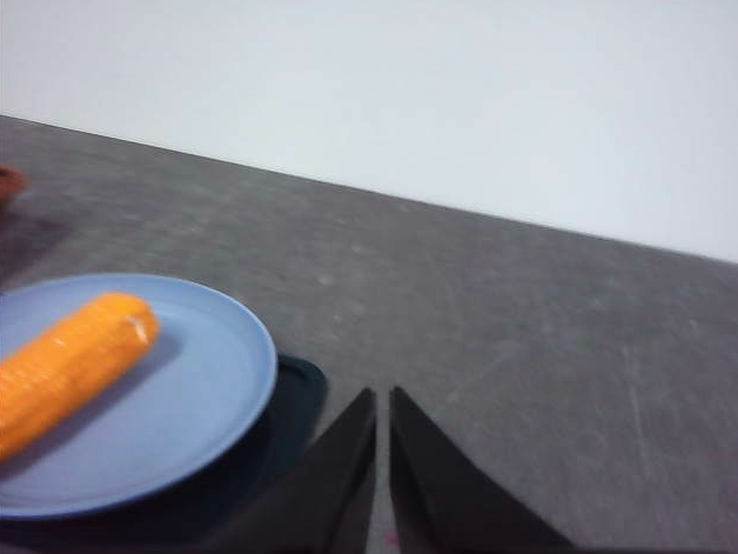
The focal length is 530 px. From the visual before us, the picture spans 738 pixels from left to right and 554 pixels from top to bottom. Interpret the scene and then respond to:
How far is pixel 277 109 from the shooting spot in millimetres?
709

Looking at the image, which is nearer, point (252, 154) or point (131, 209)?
point (131, 209)

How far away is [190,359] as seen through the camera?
35.9cm

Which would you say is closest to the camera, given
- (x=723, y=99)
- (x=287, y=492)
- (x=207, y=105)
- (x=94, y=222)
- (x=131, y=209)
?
(x=287, y=492)

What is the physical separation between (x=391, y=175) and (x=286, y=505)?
2.210ft

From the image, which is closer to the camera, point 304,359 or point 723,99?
point 304,359

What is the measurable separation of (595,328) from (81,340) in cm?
42.2

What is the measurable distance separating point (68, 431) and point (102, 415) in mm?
18

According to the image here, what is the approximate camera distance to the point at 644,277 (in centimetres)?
62.4

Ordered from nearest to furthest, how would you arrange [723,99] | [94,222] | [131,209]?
[94,222], [131,209], [723,99]

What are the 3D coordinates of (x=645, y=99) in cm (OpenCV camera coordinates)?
(33.1, -21.3, 63.1)

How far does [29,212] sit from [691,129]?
2.432 ft

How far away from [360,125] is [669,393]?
47.7 cm

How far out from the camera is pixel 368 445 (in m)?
0.096

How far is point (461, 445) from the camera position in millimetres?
338

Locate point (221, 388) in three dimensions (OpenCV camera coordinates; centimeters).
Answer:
(-9.3, 7.1, 33.7)

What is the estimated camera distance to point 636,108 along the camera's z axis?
0.637 metres

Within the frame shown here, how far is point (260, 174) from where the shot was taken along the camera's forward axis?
2.386 feet

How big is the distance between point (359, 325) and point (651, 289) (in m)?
0.361

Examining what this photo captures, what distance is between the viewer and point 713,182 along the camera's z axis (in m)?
0.663

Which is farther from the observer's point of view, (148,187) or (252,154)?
(252,154)

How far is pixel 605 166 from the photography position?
0.675m

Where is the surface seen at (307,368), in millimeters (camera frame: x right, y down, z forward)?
(-43, 64, 373)
